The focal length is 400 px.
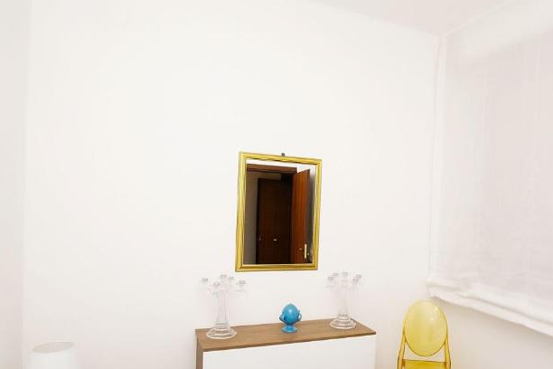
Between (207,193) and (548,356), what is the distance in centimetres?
231

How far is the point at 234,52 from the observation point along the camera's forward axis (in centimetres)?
271

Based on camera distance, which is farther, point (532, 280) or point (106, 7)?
point (106, 7)

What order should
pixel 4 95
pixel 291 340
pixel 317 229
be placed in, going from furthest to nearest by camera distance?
pixel 317 229 → pixel 291 340 → pixel 4 95

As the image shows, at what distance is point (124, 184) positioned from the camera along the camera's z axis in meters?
2.49

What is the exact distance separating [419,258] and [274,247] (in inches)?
47.9

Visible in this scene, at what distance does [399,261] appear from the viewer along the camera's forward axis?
9.75 ft

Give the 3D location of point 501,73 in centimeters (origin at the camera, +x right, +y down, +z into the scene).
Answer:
(150, -73, 250)

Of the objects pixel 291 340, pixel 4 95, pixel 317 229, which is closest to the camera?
pixel 4 95

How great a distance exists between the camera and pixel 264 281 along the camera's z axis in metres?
2.67

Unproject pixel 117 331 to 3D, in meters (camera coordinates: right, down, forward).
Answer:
(-0.91, 0.87, 2.41)

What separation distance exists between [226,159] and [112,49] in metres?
0.87

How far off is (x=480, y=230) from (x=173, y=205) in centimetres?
202

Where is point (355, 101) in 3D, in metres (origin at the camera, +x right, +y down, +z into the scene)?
(0.60, -0.60, 2.95)

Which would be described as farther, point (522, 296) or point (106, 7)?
point (106, 7)

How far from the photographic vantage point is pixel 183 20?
2.65 m

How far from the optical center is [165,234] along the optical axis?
8.28 ft

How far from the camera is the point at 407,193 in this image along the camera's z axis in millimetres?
3035

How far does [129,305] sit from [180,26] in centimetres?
170

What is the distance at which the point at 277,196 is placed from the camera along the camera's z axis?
2.75m

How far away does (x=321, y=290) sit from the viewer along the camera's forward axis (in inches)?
109

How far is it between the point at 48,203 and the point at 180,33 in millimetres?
1244

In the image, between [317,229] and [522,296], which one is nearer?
[522,296]
